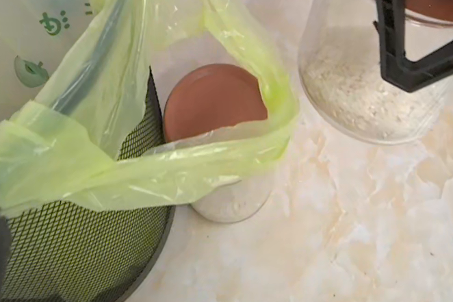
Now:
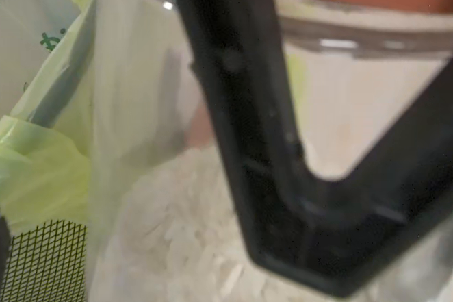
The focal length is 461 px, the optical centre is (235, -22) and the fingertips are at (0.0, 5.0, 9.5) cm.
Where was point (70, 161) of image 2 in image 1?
[82, 149]
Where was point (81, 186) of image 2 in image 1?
[88, 172]
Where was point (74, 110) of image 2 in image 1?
[90, 102]
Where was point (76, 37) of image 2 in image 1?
[100, 34]
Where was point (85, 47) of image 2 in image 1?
[107, 45]
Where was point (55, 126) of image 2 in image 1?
[73, 115]
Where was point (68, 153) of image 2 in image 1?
[81, 141]
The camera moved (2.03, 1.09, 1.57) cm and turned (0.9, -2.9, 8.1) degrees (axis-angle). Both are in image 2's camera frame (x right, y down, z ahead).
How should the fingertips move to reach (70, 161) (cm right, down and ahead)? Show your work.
Same point in image 1: (82, 149)
Lens distortion: small
Without the rotation = (82, 149) rotated by (-0.9, 2.9, -8.1) degrees = (132, 173)
Disparity in x = 132 - 70 = 62 px
Pixels from centre = 132 - 235 = -103 px
Depth = (focal length * move right - pixels from centre * move ahead) / disparity = (461 * 2.03 - (-103) * 1.57) / 62 = (935.83 - (-161.71)) / 62 = 1097.54 / 62 = 17.7 cm
Right of the camera ≈ -6.3 cm
Down from the camera ≈ 6.6 cm
Offset = (right, down, depth) - fingertips = (-6.3, 6.6, 17.7) - (0.0, 5.0, 9.5) = (-6.3, 1.6, 8.2) cm
Would the fingertips close on that exact spot? no
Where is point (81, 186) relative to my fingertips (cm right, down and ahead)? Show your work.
Same point in image 1: (88, 172)
Lens distortion: small
Without the rotation = (88, 172) rotated by (-0.9, 2.9, -8.1) degrees = (141, 195)
Disparity in x = 141 - 81 = 60 px
Pixels from centre = 141 - 235 = -94 px
Depth = (focal length * move right - pixels from centre * move ahead) / disparity = (461 * 2.03 - (-94) * 1.57) / 60 = (935.83 - (-147.58)) / 60 = 1083.41 / 60 = 18.1 cm
Right of the camera ≈ -6.0 cm
Down from the camera ≈ 7.6 cm
Offset = (right, down, depth) - fingertips = (-6.0, 7.6, 18.1) - (0.0, 5.0, 9.5) = (-6.0, 2.6, 8.6) cm
Would the fingertips close on that exact spot? no
